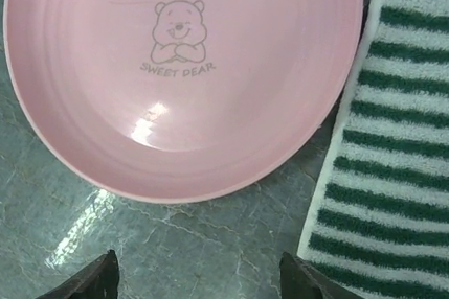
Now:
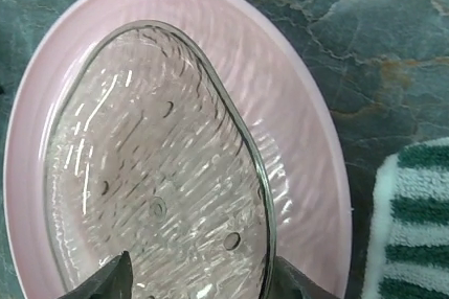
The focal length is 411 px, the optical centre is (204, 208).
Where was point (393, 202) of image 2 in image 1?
[379, 12]
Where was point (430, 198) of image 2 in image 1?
[400, 10]
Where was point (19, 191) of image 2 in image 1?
[23, 2]
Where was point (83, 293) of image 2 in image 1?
on the gripper
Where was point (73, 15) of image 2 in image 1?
out of view
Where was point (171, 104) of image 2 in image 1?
out of view
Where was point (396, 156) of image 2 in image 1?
out of view
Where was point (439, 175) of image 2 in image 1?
out of view
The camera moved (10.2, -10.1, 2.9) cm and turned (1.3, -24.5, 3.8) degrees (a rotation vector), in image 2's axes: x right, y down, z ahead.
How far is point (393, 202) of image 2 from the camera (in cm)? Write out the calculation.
Same point in image 1: (379, 12)
Lens distortion: small
Without the rotation = (379, 12) rotated by (-1.3, 24.5, -3.8) degrees = (627, -64)
Shift in y = -64 - 202 = -266 px
Pixels from centre = -64 - 208 = -272 px
Depth = (focal length * move down - pixels from centre * move ahead) / shift = (411 * (-10.1) - (-272) * 2.9) / (-266) = (-4151.1 - (-788.8)) / (-266) = -3362.3 / (-266) = 12.6 cm
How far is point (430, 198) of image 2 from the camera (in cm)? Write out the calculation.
Same point in image 1: (400, 10)
Lens distortion: small
Without the rotation = (400, 10) rotated by (-1.3, 24.5, -3.8) degrees = (665, -77)
Shift in y = -77 - 198 = -275 px
Pixels from centre = -77 - 208 = -285 px
Depth = (focal length * move down - pixels from centre * move ahead) / shift = (411 * (-10.1) - (-285) * 2.9) / (-275) = (-4151.1 - (-826.5)) / (-275) = -3324.6 / (-275) = 12.1 cm
